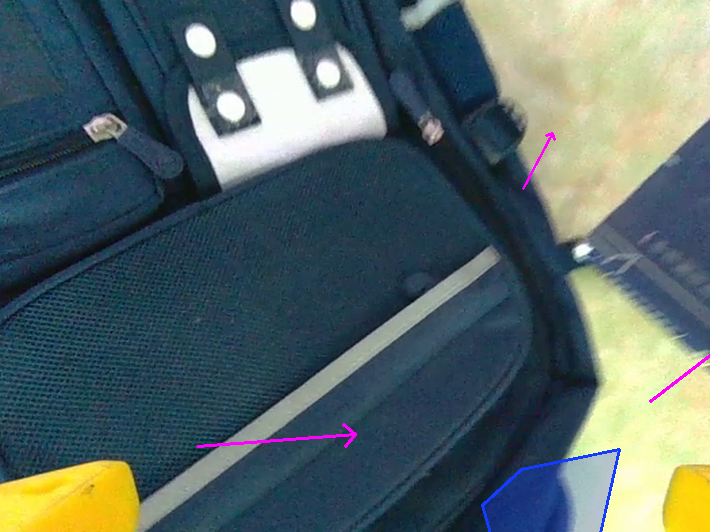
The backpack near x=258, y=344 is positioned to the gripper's left.
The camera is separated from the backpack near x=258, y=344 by 9.0 inches.
